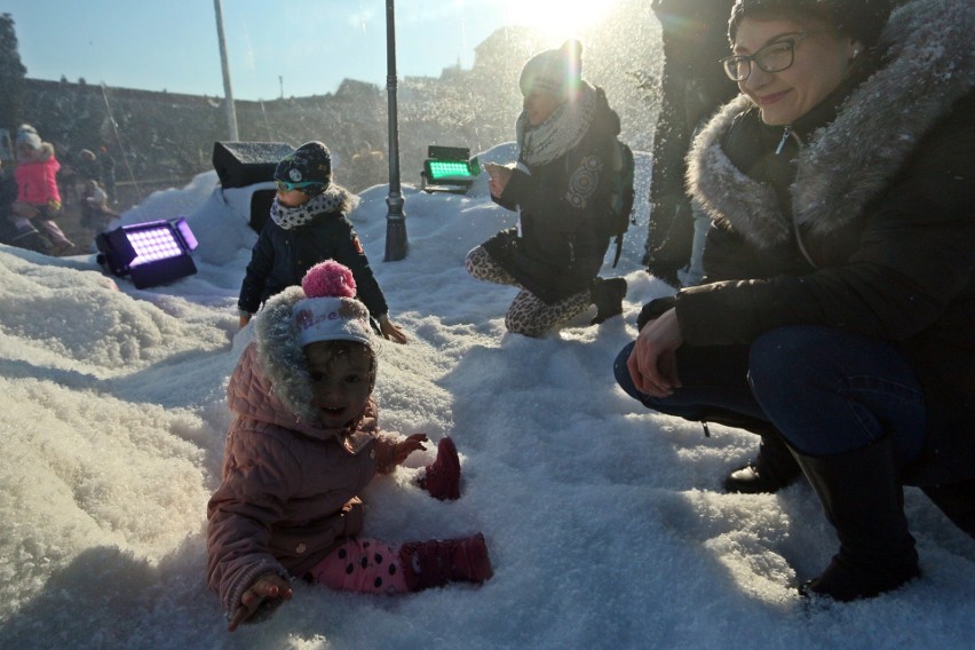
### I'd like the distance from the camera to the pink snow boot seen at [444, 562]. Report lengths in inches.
48.4 inches

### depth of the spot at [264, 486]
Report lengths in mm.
1151 millimeters

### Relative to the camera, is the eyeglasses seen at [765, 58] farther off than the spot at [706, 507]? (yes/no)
no

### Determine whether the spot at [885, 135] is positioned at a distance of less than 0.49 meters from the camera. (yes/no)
no

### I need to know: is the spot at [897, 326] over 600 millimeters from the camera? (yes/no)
yes

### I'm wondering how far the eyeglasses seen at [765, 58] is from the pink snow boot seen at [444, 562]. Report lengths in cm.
102.1 centimeters

